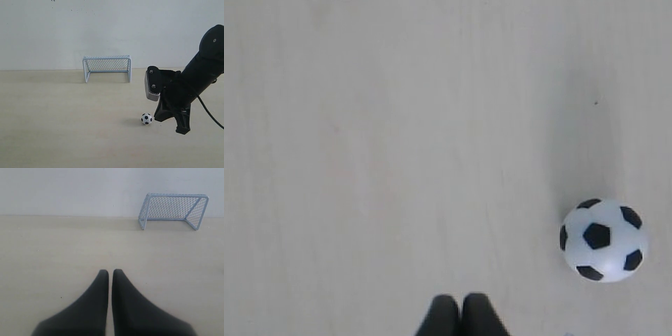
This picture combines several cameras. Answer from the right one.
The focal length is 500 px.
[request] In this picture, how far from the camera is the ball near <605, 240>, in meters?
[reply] Approx. 0.197 m.
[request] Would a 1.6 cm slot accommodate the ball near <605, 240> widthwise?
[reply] No.
